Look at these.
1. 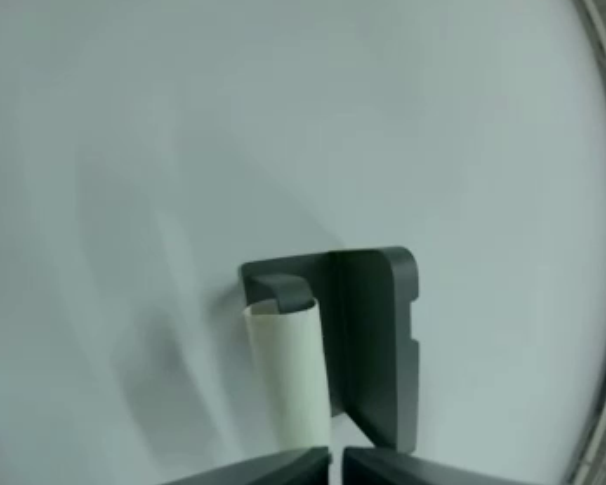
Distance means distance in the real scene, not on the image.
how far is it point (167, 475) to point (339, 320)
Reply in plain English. Straight line: 22.2 centimeters.
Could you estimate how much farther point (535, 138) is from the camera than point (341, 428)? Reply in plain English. Just about 9.5 centimeters.
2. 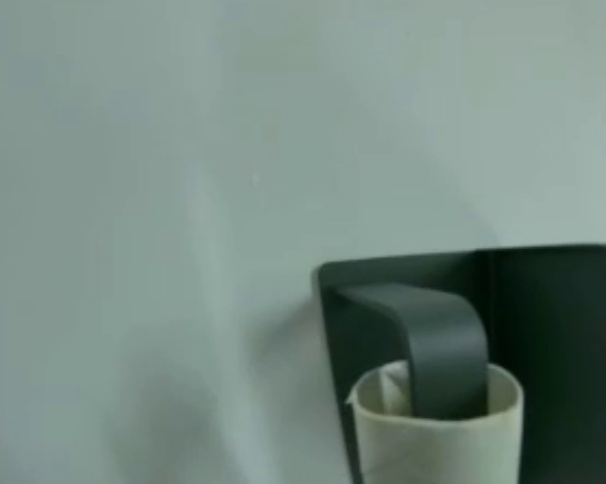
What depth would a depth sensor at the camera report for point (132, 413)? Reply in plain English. 13.7 centimeters from the camera.
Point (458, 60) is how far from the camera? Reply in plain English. 15.2 centimeters or so.
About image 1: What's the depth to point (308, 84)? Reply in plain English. 23.9 centimeters or so.
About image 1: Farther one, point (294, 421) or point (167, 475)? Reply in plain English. The more distant is point (167, 475).
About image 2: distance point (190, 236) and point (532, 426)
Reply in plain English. About 16.5 centimeters, straight-line.
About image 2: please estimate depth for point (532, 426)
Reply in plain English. Maybe 9.7 centimeters.
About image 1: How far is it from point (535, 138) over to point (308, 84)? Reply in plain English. Just about 33.1 centimeters.
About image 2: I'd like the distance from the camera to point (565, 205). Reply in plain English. The depth is 14.0 centimeters.
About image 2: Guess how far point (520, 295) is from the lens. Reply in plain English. Roughly 11.0 centimeters.
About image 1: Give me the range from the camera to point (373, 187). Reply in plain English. Somewhere near 24.3 centimeters.
